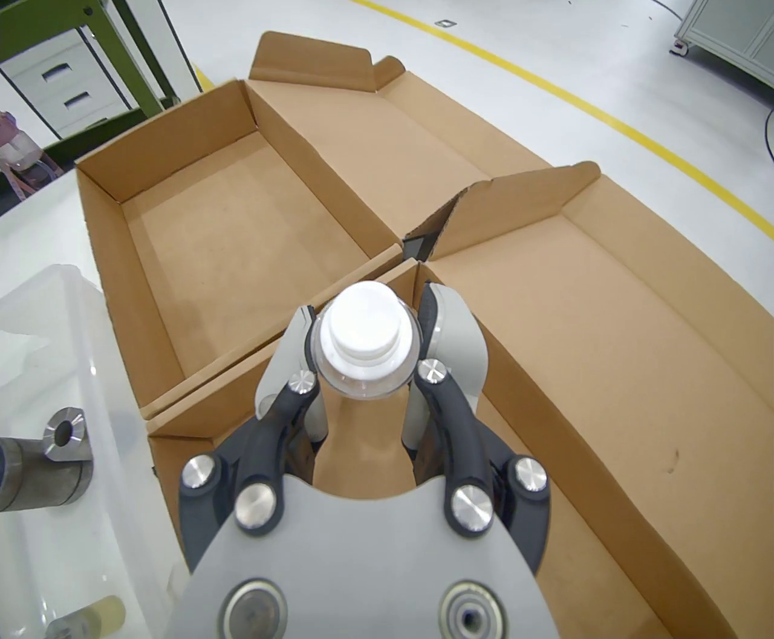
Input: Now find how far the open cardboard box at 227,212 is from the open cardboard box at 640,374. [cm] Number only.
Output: 41.1
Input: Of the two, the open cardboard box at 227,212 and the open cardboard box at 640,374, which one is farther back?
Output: open cardboard box at 227,212
